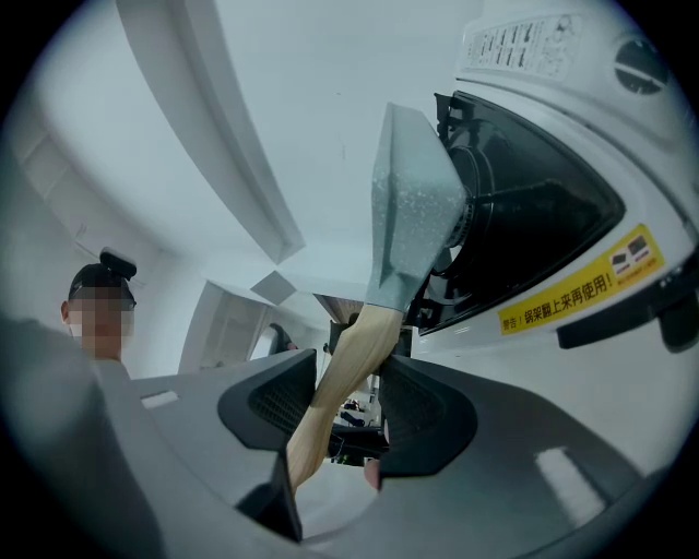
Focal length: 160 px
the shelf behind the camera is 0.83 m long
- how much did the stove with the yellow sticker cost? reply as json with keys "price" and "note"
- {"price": null, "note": "can't tell the price from the photo"}
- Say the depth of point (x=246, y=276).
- Approx. 0.951m
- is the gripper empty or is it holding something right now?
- holding something
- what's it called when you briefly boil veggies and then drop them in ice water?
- blanching
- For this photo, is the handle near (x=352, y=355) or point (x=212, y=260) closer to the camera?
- The handle near (x=352, y=355)
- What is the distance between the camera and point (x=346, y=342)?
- Approx. 0.085m
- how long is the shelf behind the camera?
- 0.83 m
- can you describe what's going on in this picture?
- a gripper is holding a spatula with a wooden handle and a speckled grey-blue head, next to a white and black portable stove with a yellow warning sticker. a person in a dark cap with their face blurred is on the left, and the room has white walls and a white ceiling.
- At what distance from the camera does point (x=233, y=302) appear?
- Approx. 2.300m
